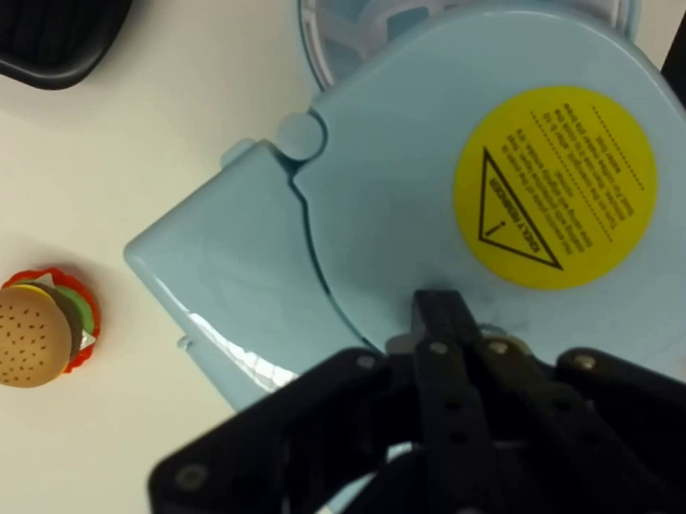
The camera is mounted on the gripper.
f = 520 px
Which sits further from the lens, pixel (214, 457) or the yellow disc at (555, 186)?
the yellow disc at (555, 186)
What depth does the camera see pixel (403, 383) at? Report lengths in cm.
12.3 cm
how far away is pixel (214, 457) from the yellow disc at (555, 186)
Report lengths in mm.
133 mm
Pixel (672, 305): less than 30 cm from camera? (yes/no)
yes
